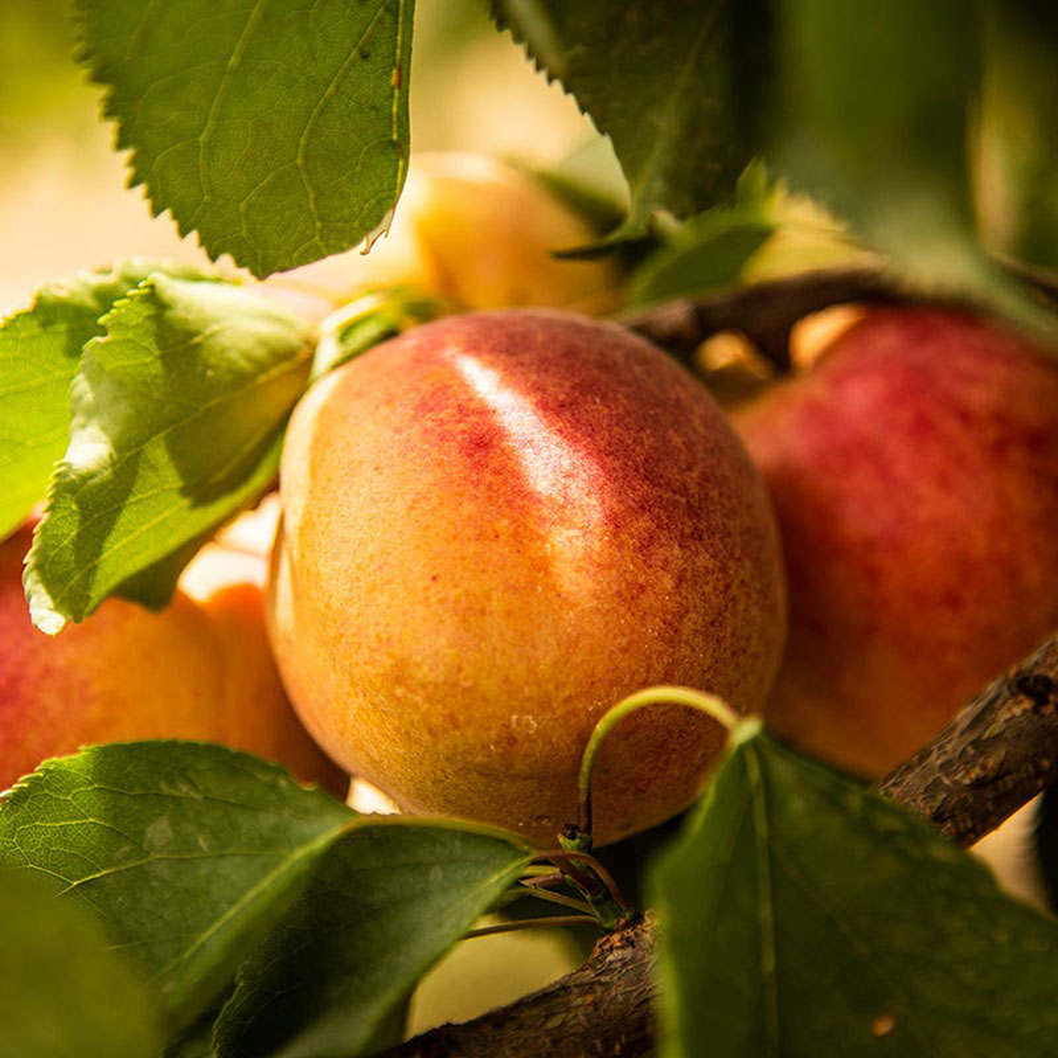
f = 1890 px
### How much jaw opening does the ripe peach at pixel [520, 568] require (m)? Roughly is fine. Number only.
0.05

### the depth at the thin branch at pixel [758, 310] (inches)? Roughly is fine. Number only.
9

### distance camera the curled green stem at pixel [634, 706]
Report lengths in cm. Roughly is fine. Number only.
17

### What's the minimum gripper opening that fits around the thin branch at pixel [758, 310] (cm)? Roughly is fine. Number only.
1

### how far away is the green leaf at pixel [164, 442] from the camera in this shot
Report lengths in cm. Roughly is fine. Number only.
19

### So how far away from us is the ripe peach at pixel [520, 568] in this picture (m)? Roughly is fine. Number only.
0.17

